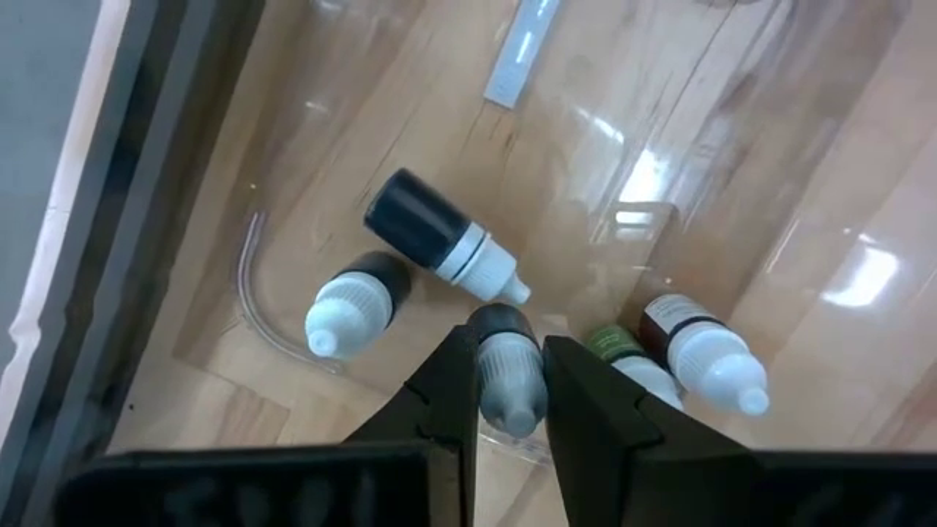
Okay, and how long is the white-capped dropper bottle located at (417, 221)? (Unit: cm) A ruler laid along the white-capped dropper bottle located at (417, 221) would read about 4.9cm.
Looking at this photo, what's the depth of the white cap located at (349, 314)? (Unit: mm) Looking through the camera, the white cap located at (349, 314) is about 105mm away.
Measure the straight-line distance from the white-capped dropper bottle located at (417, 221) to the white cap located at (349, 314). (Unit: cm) The segment joining the white-capped dropper bottle located at (417, 221) and the white cap located at (349, 314) has a length of 2.9cm.
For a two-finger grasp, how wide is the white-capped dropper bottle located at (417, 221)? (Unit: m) A grasp on the white-capped dropper bottle located at (417, 221) requires a jaw opening of about 0.016m.
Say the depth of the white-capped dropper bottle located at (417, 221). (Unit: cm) The white-capped dropper bottle located at (417, 221) has a depth from the camera of 11.9cm.
